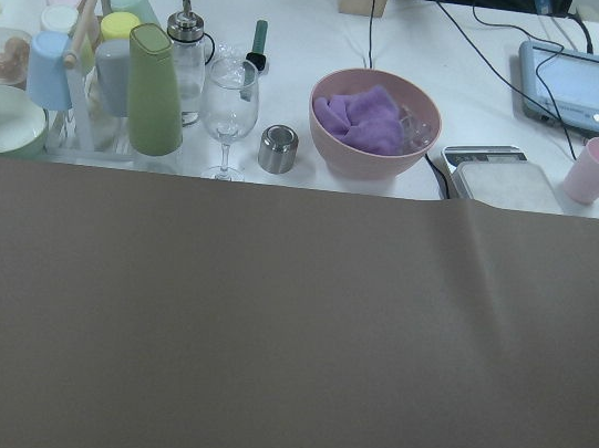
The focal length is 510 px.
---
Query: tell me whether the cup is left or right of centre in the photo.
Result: left
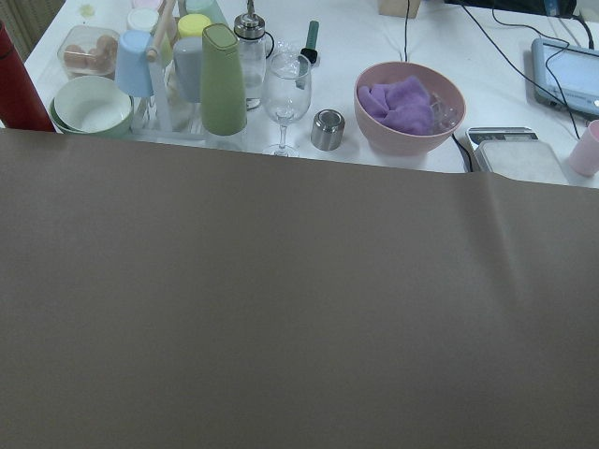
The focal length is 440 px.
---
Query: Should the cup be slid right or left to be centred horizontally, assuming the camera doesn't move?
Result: right
